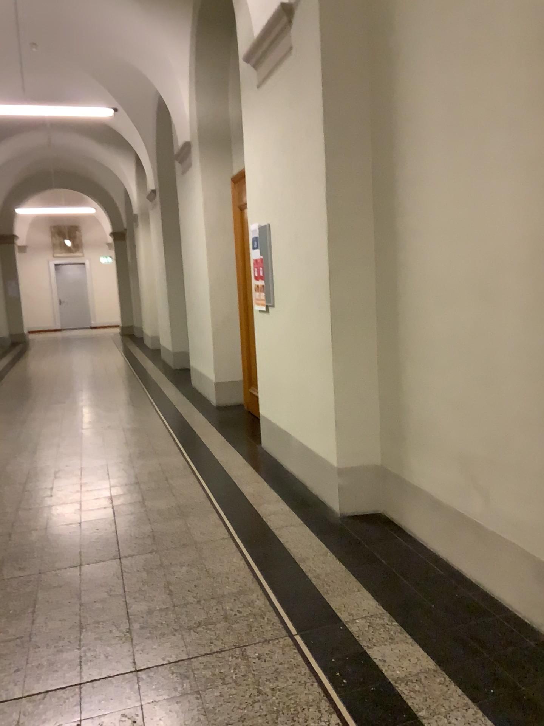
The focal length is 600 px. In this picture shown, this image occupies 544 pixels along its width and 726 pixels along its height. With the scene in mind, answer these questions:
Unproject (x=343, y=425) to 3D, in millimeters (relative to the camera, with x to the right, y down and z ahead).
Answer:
(428, 418, 3594)

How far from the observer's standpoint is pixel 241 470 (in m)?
4.58

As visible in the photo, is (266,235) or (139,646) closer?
(139,646)

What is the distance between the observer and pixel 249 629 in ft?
8.17

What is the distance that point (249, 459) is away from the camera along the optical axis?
4.87 meters

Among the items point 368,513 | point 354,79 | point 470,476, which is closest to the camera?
point 470,476

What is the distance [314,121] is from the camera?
3.38 meters

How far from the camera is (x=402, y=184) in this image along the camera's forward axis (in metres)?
3.10

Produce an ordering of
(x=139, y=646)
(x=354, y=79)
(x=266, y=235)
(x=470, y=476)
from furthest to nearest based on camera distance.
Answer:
(x=266, y=235) > (x=354, y=79) > (x=470, y=476) > (x=139, y=646)

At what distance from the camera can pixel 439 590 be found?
2.72 meters

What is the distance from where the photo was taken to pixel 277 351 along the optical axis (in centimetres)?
450

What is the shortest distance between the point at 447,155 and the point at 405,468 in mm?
1655

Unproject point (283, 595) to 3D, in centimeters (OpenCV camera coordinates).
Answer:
(6, 108, 272)

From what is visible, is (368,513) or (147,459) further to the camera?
(147,459)

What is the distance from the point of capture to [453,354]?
2791mm

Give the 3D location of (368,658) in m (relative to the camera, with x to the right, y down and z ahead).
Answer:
(0.36, 1.13, 2.25)

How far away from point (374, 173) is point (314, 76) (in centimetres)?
62

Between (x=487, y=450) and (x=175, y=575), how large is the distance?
159cm

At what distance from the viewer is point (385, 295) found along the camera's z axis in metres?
3.44

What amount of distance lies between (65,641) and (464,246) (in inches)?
92.5

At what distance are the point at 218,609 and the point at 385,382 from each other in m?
1.58

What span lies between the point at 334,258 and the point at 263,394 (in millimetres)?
1794

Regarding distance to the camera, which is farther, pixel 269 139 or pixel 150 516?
pixel 269 139
